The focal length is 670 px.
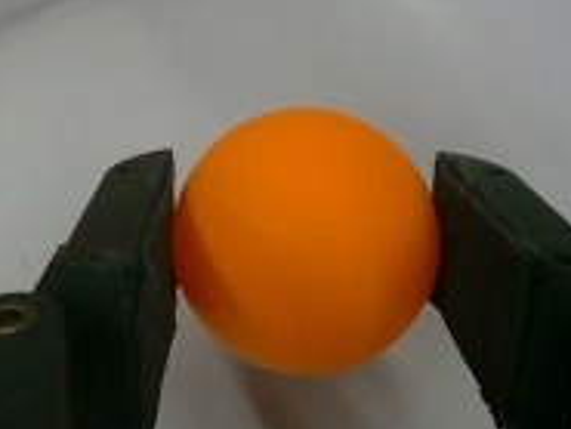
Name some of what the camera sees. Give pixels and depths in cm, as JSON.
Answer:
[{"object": "ball", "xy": [307, 245], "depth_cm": 7.6}]

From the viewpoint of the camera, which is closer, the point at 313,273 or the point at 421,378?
the point at 313,273

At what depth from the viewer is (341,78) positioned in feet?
0.497

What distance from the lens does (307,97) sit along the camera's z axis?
15.0 cm

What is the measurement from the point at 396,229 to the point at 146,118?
0.082 m

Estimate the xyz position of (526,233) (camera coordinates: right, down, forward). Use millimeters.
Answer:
(25, 2, 71)

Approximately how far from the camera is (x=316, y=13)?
15.7 centimetres

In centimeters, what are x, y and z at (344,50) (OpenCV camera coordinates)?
(1.3, -3.8, 15.4)

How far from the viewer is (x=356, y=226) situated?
0.077 metres

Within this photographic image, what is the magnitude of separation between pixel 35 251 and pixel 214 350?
0.136ft

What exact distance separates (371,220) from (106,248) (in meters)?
0.030

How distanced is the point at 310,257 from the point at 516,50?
10.5 centimetres

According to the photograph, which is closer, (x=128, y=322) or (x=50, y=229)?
(x=128, y=322)

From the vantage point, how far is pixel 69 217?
0.137 metres

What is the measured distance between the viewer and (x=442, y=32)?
0.157m

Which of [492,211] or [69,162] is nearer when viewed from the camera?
[492,211]

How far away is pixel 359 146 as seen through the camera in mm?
82

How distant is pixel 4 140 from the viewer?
0.465 feet
